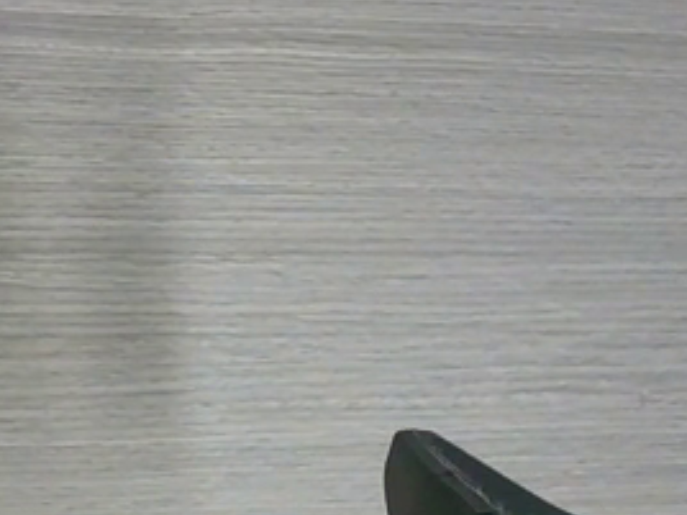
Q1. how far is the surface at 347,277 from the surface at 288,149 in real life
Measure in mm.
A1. 43 mm.

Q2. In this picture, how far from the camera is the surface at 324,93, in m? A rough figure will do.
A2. 0.32 m.

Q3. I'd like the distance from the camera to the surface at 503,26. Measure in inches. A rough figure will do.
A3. 13 in.

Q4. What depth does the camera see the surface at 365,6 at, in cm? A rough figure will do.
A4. 32 cm.

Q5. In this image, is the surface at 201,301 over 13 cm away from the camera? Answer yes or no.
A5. Yes.

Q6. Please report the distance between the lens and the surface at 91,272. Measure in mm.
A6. 294 mm.

